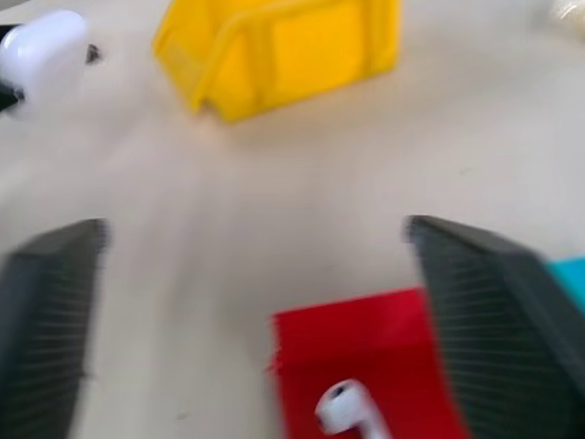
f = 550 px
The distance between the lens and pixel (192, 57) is 0.389 m.
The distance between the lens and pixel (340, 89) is 0.416 m.
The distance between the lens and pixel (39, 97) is 0.246 m.
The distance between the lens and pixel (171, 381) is 0.227 m.
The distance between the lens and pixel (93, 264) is 0.093 m.
